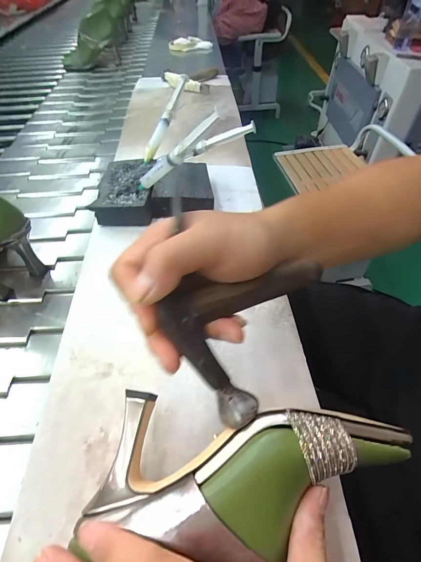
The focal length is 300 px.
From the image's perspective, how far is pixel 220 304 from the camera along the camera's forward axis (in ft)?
0.67

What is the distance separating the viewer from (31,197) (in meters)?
0.59

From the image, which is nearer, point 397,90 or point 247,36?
point 397,90

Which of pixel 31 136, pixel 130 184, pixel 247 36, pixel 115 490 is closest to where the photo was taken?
pixel 115 490

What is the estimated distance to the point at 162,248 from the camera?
17.4 centimetres

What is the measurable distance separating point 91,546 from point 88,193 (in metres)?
0.54

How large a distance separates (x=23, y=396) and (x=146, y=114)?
610mm

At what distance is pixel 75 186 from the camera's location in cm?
59.0

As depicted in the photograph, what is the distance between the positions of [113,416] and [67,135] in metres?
0.75

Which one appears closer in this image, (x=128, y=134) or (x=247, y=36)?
(x=128, y=134)

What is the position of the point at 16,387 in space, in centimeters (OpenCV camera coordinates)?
(-22.3, 12.2, 34.5)

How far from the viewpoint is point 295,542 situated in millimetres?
181

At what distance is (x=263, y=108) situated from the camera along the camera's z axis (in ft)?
7.64

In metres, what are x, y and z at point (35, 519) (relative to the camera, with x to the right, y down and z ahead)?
(-0.130, 0.177, 0.224)

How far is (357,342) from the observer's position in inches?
18.45

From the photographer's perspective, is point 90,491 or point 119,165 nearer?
point 90,491

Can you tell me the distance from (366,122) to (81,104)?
1.19 metres

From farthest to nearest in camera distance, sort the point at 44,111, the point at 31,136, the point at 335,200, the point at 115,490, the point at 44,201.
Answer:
the point at 44,111
the point at 31,136
the point at 44,201
the point at 335,200
the point at 115,490

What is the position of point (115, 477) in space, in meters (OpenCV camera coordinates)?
(-0.065, 0.133, 0.204)

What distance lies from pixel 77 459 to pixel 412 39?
65.70 inches

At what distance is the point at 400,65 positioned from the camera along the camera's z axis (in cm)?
114.7

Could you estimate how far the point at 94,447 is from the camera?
0.25 meters

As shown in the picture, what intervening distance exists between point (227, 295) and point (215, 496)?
120 mm
